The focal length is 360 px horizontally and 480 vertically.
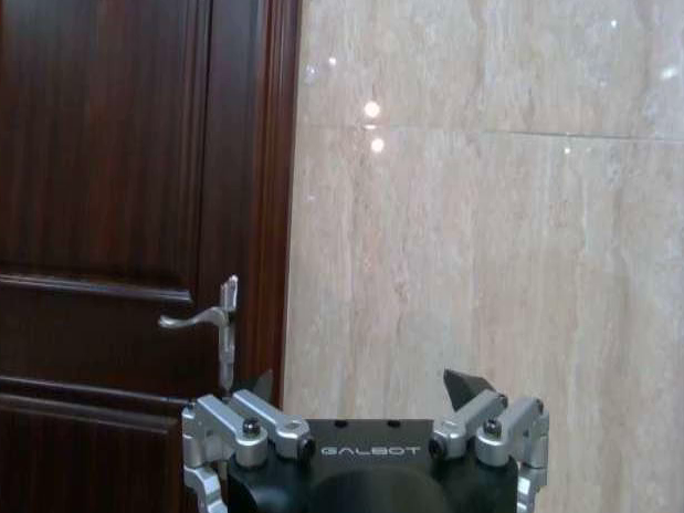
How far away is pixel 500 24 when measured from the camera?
439 mm

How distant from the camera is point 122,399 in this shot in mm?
583

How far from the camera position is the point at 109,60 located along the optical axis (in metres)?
0.601

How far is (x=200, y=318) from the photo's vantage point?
0.524 metres

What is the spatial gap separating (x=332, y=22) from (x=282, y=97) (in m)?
0.101

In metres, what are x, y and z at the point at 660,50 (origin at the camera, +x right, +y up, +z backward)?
(0.369, 0.179, -0.418)

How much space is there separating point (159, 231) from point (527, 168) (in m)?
0.544

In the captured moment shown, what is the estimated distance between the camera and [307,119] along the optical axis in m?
0.466

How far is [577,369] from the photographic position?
418 mm

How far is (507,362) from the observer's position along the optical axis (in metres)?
0.427

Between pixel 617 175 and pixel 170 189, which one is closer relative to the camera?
pixel 617 175

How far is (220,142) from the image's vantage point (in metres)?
0.573

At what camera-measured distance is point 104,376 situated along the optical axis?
1.931 ft

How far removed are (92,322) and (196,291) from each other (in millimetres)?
190

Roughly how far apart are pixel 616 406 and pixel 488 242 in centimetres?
20.1

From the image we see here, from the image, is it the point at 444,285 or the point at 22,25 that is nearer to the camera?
the point at 444,285

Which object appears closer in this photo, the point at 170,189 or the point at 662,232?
the point at 662,232

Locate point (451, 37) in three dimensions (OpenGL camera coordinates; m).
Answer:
(0.136, 0.204, -0.446)

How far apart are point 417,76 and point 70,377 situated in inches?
25.78

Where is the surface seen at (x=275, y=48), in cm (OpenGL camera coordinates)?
(-8.4, 19.9, -45.7)

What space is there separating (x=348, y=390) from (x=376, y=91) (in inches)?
11.24
